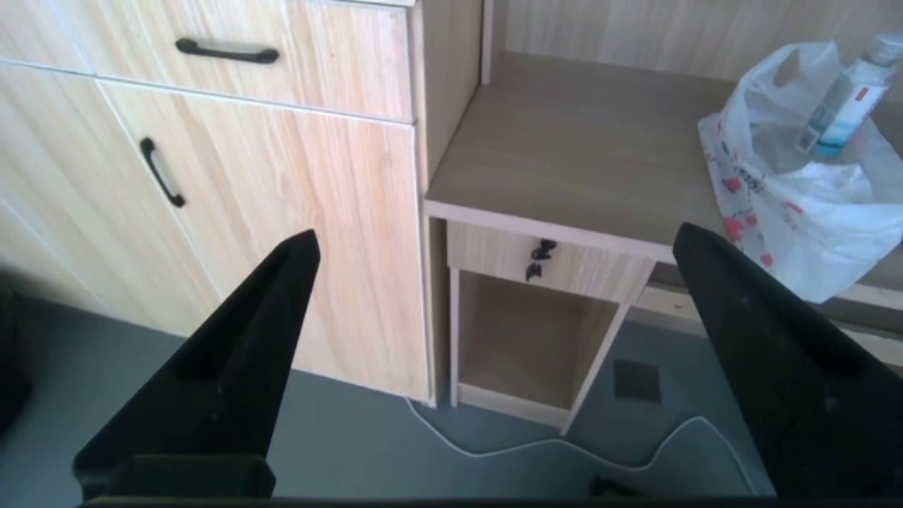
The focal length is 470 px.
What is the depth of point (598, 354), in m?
0.791
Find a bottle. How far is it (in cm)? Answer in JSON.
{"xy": [857, 91], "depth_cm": 54.1}
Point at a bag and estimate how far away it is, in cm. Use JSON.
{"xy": [813, 213], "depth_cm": 46.7}
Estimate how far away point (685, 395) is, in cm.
110.8
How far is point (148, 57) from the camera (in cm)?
54.5
